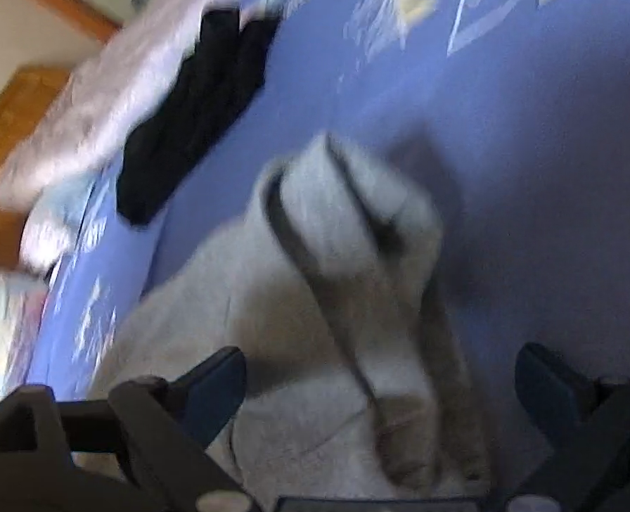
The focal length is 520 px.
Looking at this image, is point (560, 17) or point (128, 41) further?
point (128, 41)

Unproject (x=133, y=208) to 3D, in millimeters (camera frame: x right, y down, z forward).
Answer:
(-218, -55, 600)

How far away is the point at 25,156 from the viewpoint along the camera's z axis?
4.491 ft

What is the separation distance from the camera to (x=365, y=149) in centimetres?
29.0

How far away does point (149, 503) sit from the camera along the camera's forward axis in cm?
5.8

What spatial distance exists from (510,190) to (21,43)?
233.8 cm

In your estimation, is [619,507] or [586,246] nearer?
[619,507]

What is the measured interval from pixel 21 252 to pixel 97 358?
83.4 centimetres

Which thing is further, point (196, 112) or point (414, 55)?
point (196, 112)

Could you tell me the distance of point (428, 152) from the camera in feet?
0.793

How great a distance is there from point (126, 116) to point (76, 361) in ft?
1.971

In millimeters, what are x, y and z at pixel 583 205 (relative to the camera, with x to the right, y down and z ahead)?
(89, -17, 159)

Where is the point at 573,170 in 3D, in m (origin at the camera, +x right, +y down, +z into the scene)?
(0.090, -0.030, 0.167)

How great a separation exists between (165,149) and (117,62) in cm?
106.9

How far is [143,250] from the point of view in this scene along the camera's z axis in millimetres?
586

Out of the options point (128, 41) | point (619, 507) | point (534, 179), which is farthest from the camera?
point (128, 41)

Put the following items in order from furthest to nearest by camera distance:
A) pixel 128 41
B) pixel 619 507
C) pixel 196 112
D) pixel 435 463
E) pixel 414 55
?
pixel 128 41 → pixel 196 112 → pixel 414 55 → pixel 435 463 → pixel 619 507

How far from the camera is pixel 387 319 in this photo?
153 mm

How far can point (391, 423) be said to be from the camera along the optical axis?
0.477ft

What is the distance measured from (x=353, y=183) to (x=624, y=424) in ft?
0.386

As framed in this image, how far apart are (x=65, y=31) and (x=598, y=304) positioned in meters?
2.549

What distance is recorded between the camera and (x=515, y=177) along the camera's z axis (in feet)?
0.622

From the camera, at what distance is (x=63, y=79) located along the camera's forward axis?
1.830 m
